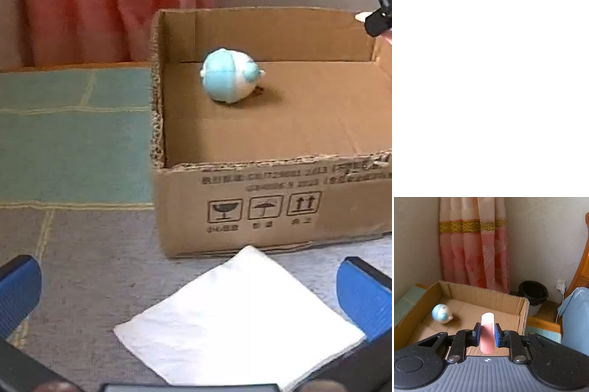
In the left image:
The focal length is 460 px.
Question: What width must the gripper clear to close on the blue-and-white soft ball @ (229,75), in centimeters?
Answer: Roughly 5.1 centimeters

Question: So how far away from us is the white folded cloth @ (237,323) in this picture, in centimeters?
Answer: Roughly 23.7 centimeters

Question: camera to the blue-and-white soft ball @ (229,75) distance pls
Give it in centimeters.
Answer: Roughly 37.8 centimeters

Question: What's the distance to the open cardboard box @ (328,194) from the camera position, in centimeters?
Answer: Roughly 26.3 centimeters

